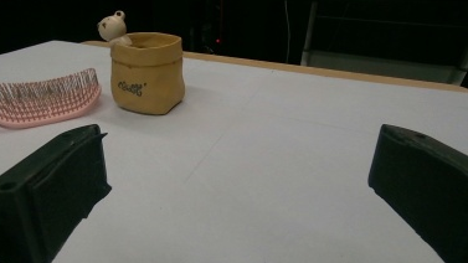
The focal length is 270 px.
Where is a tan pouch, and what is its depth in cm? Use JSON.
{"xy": [147, 73], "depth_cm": 27.9}
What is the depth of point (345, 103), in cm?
32.9
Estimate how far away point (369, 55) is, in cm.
153.5
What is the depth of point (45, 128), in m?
0.283
